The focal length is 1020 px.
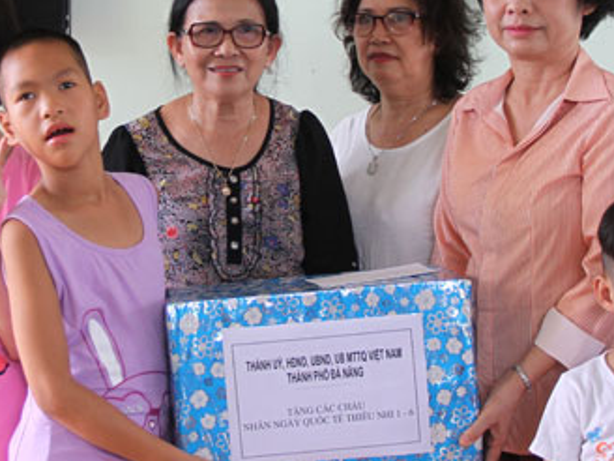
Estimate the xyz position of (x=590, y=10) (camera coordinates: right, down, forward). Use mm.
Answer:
(466, -364, 1710)

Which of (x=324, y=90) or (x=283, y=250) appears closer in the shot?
(x=283, y=250)

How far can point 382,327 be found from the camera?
1.45 metres

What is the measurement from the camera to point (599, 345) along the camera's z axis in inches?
62.5

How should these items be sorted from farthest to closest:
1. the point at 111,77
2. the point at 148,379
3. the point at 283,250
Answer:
the point at 111,77 → the point at 283,250 → the point at 148,379

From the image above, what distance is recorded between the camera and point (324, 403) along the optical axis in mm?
1456

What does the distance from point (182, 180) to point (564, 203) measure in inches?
23.9

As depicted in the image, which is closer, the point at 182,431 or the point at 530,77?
the point at 182,431

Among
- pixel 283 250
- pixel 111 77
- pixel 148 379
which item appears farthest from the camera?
pixel 111 77

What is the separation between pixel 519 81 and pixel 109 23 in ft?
4.46

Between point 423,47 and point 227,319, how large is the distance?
795 millimetres

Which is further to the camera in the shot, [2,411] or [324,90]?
[324,90]

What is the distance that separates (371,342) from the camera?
1.45 meters

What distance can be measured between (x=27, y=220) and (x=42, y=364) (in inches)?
7.6

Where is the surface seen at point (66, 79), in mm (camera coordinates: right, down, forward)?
(-339, -212, 1407)

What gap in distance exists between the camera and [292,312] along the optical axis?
1.43 m

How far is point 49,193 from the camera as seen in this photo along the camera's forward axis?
1426mm

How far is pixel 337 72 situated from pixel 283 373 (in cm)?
151

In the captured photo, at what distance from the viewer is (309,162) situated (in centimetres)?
173

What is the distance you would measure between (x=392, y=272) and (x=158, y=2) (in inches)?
57.9

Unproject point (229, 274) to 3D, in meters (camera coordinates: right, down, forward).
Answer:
(-0.13, 0.07, 1.67)

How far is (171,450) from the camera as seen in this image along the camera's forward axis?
1.39 metres

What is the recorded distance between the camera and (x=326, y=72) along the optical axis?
2799mm
